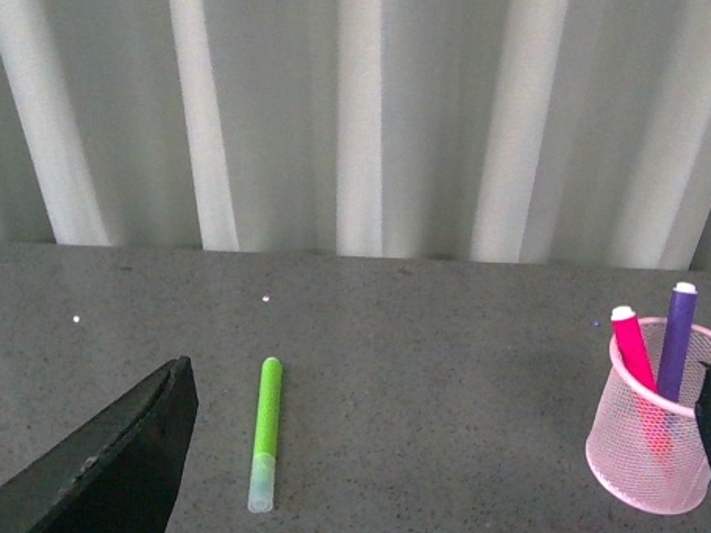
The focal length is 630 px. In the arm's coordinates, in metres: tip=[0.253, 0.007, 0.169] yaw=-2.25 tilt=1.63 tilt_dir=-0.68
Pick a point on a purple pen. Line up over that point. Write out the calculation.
Purple pen: at (685, 293)
Where the gripper would land: below the picture
Error right in the picture ~ 0.187 m
Error up in the picture ~ 0.260 m
Picture right, in the arm's axes = (cos(yaw), sin(yaw)) = (cos(-2.25), sin(-2.25)) = (-0.628, -0.778)
Picture up, in the arm's axes = (-sin(yaw), cos(yaw)) = (0.778, -0.628)
Move = error right * picture right + error up * picture up = 0.187 * (-0.628, -0.778) + 0.260 * (0.778, -0.628) = (0.085, -0.309) m
Goal = tip + move = (0.253, 0.007) + (0.085, -0.309) = (0.338, -0.302) m
Distance to move = sqrt(0.085**2 + (-0.309)**2) = 0.320 m
Lined up already (within 0.02 m)? 0.320 >= 0.02, so no
